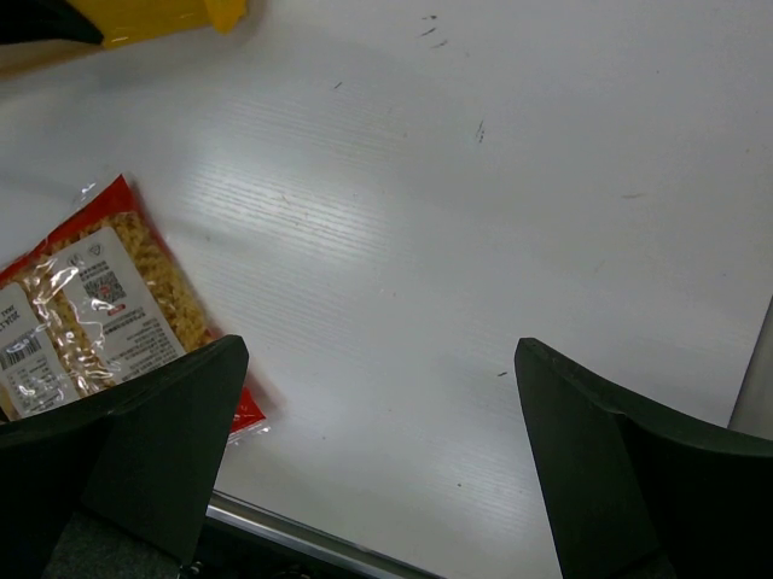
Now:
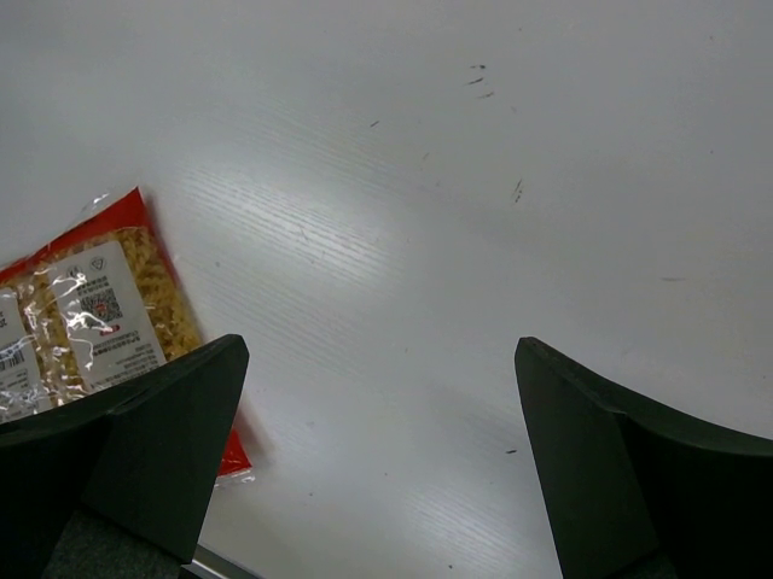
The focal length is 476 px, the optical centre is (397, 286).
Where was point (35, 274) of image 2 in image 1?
[38, 267]
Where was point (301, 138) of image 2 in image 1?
[270, 107]
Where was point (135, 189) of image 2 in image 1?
[120, 176]
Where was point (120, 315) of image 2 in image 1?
[123, 295]
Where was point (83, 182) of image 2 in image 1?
[69, 177]
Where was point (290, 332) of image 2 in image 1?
[285, 292]
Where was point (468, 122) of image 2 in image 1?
[426, 72]
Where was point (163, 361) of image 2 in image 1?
[170, 334]
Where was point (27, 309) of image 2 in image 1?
[36, 300]
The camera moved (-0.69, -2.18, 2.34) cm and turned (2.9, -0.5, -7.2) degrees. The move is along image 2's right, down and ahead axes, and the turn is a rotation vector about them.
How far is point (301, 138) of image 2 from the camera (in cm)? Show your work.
Same point in image 1: (270, 107)
Lens distortion: small
Corrected for the turn = (270, 107) rotated by (-2.9, 0.5, 7.2) degrees = (298, 120)
Disparity in y = 120 - 138 = -18 px
Pixels from centre = 120 - 286 = -166 px
Depth = (focal length * move down - pixels from centre * move ahead) / disparity = (476 * (-2.18) - (-166) * 2.34) / (-18) = (-1037.68 - (-388.44)) / (-18) = -649.24 / (-18) = 36.1 cm
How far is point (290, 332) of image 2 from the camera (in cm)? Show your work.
Same point in image 1: (285, 292)
Lens distortion: small
Corrected for the turn = (285, 292) rotated by (-2.9, 0.5, 7.2) degrees = (288, 302)
Disparity in y = 302 - 332 = -30 px
Pixels from centre = 302 - 286 = 16 px
Depth = (focal length * move down - pixels from centre * move ahead) / disparity = (476 * (-2.18) - 16 * 2.34) / (-30) = (-1037.68 - 37.44) / (-30) = -1075.12 / (-30) = 35.8 cm
